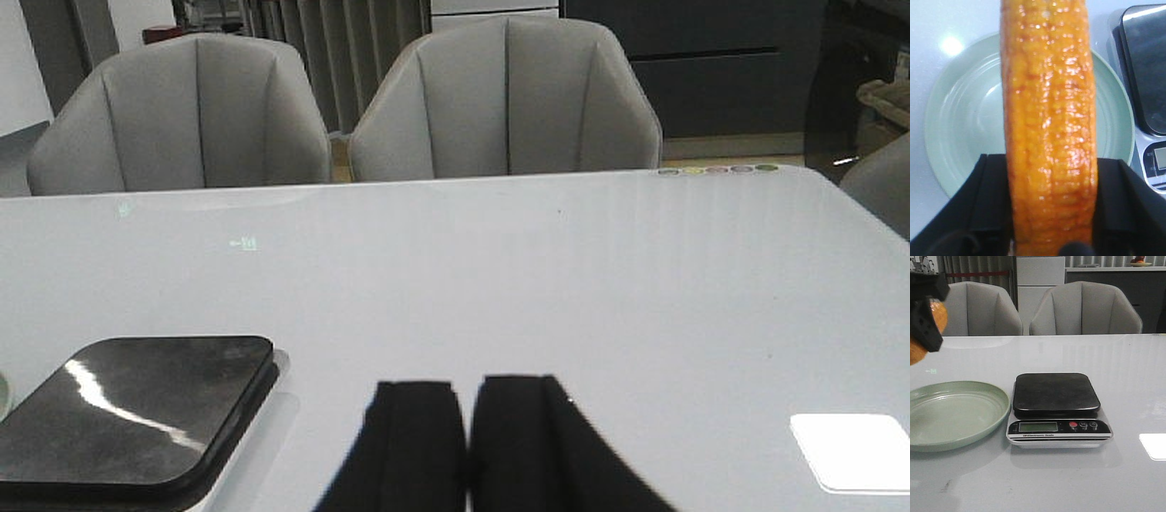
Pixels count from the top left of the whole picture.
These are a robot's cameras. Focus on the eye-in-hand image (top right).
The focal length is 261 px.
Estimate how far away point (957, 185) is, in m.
0.23
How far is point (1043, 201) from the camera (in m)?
0.09
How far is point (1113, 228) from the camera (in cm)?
7.9
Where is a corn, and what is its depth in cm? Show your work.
Position in the image: (1050, 139)
Opposite edges: (1005, 129), (1095, 124)
Apparent size = √((1095 - 1005)² + (129 - 124)²) = 90 px
Actual size ≈ 3.2 cm
Depth = focal length · actual size / apparent size = 261 · 3.2 / 90 = 9.3 cm
